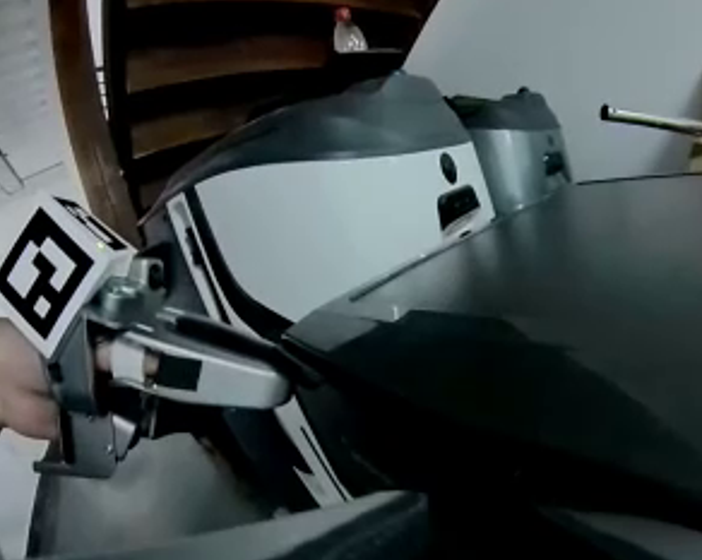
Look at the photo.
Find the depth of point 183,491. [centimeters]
160.6 cm
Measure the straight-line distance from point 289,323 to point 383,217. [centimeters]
20.9 cm
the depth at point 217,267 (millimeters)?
609 mm
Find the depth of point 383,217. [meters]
0.492 m
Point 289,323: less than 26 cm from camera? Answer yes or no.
no
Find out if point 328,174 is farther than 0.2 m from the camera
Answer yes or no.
yes
